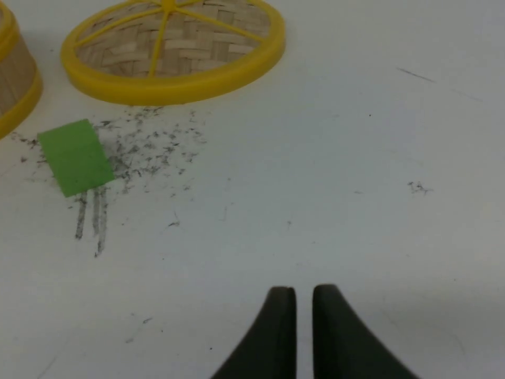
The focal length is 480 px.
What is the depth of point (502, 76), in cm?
36.1
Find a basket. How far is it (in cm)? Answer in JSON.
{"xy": [157, 53], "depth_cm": 38.0}
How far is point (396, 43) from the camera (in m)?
0.411
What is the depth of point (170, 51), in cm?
38.1
